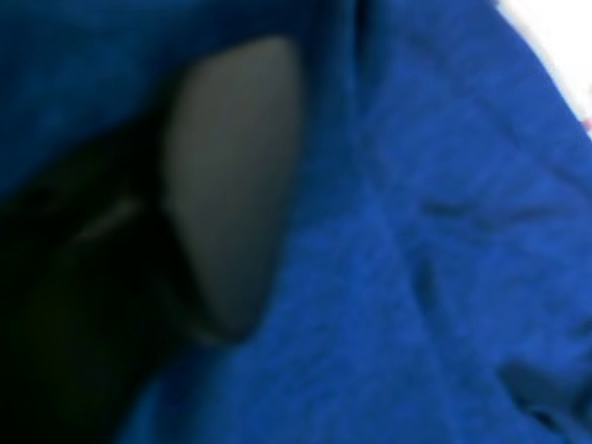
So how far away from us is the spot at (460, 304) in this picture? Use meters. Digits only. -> 0.217
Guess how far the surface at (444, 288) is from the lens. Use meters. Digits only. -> 0.214
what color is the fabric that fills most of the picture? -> blue
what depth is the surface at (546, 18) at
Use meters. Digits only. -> 0.215
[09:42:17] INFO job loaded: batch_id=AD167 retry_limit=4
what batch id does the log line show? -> the batch id is AD167.
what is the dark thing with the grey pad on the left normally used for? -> it looks like part of the gripper, which is used for grabbing and holding things.
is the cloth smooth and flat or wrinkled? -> it's wrinkled, with creases and folds in it.
